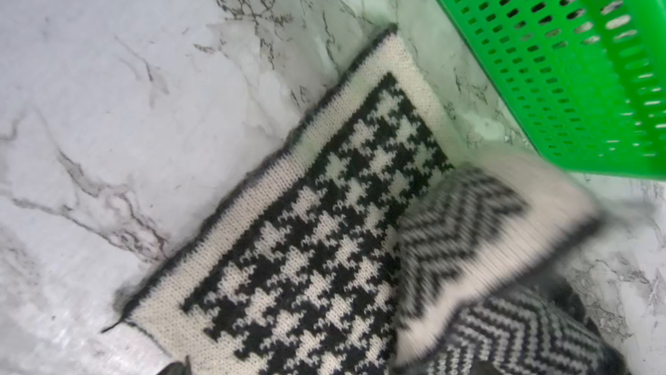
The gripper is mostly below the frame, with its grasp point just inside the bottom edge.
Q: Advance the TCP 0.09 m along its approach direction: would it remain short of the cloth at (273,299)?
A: No
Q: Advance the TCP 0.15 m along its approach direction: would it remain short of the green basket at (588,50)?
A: No
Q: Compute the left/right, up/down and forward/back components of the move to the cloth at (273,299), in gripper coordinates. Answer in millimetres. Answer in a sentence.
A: Measured from the fingertips in the gripper's frame, the cloth at (273,299) lies 27 mm to the left, 21 mm down and 55 mm forward.
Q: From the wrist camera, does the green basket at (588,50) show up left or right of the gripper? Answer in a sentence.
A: Relative to the end effector, the green basket at (588,50) falls on the right.
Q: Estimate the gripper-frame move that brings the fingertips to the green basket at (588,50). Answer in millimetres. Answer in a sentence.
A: In the end effector's own frame, reaching the green basket at (588,50) takes a move of 137 mm to the right, 90 mm up and 104 mm forward.
